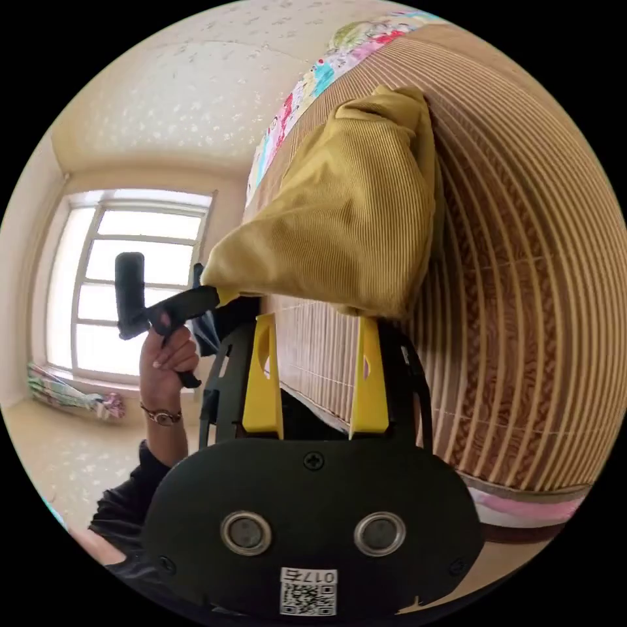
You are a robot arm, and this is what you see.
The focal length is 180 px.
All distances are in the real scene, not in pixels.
Question: Please determine how far apart pixel (x=438, y=253) and pixel (x=263, y=475) are.
Answer: Approximately 146 mm.

Question: From the camera's point of view, which is nearer: pixel (x=438, y=253) or pixel (x=322, y=410)?
Answer: pixel (x=438, y=253)

Question: How far is pixel (x=322, y=410) away from pixel (x=277, y=464)?
Answer: That's roughly 176 mm.

Question: the depth at pixel (x=263, y=475)?
Answer: Around 39 mm.

Question: How much distance separates the camera from pixel (x=277, y=464)?
Answer: 43 mm or so.

